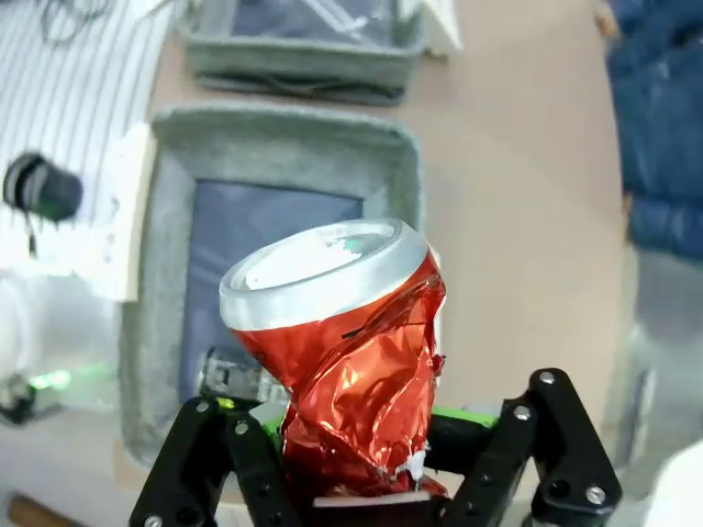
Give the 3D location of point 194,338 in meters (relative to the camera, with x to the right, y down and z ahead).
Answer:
(-0.143, 0.061, 0.363)

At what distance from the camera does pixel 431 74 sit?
1.345 feet

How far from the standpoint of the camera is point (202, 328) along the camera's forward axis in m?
0.364

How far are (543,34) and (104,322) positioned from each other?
0.654 metres

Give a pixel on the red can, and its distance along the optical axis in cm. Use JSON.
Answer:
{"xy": [346, 351], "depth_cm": 10.0}

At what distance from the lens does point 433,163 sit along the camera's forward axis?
400 millimetres

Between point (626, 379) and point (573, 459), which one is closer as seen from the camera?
point (573, 459)

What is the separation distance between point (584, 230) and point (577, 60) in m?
0.249

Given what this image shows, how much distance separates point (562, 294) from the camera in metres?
0.390

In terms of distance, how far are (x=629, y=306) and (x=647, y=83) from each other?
288mm

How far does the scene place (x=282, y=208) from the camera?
0.379m

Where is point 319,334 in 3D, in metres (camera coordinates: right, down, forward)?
(-0.006, 0.015, 0.102)

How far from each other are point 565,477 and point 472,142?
39.1cm

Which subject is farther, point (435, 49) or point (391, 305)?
point (435, 49)

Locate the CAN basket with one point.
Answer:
(276, 148)

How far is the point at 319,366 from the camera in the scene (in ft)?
0.335

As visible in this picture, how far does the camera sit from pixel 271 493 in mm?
82

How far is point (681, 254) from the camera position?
0.356 m
